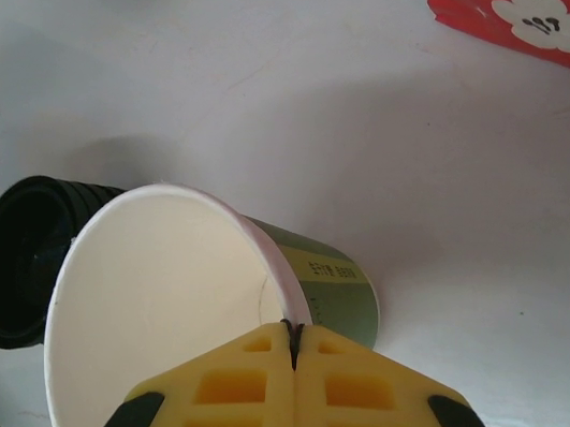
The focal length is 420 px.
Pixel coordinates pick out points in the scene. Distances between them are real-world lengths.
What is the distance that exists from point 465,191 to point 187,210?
12.0cm

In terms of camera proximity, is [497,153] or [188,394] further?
[497,153]

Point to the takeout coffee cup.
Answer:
[163,295]

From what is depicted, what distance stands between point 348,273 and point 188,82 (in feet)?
0.560

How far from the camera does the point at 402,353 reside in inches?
7.48

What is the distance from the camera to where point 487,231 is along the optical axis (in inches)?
6.92

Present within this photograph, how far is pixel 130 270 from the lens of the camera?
0.143 metres

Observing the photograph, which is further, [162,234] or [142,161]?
[142,161]

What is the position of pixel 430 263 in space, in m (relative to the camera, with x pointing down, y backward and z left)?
(0.022, -0.186, -0.065)

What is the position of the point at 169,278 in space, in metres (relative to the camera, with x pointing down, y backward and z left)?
(0.023, -0.153, 0.042)

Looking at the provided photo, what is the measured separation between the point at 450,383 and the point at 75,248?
6.12 inches

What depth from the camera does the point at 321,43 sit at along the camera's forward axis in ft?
0.725

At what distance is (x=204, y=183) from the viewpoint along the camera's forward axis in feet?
0.834

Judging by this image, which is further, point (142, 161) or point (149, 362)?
point (142, 161)

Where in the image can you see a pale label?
[330, 271]

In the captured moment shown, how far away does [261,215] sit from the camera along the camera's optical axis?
232 mm

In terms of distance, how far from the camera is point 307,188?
219 mm

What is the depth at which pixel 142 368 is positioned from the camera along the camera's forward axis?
148 mm

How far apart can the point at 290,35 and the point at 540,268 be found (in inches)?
6.65
